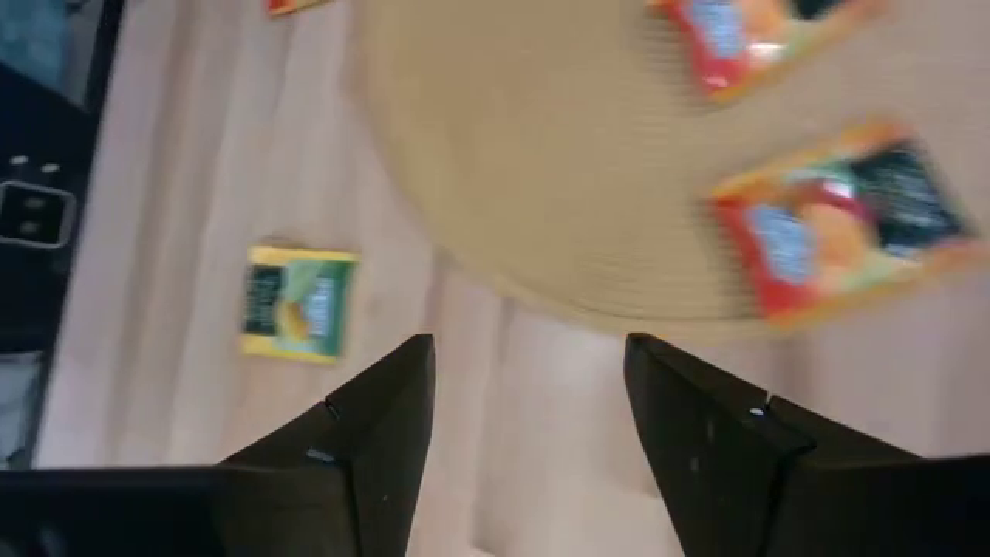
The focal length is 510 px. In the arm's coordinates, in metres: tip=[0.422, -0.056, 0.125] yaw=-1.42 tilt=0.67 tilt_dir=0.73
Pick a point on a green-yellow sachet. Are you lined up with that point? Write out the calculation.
Green-yellow sachet: pixel (299, 304)
Where the gripper would land, going straight down: (633, 368)
Error right in the image: about -0.190 m
Error up in the image: about 0.039 m
Image right, in the arm's axes = (cos(yaw), sin(yaw)) = (cos(-1.42), sin(-1.42)) = (0.150, -0.989)
Image up, in the arm's axes = (-sin(yaw), cos(yaw)) = (0.989, 0.150)
Move = error right * image right + error up * image up = -0.190 * (0.150, -0.989) + 0.039 * (0.989, 0.150) = (0.010, 0.194) m
Goal = tip + move = (0.422, -0.056) + (0.010, 0.194) = (0.432, 0.138) m
Distance to move = sqrt(0.010^2 + 0.194^2) = 0.194 m
Lined up (within 0.02 m)? 0.194 >= 0.02, so no
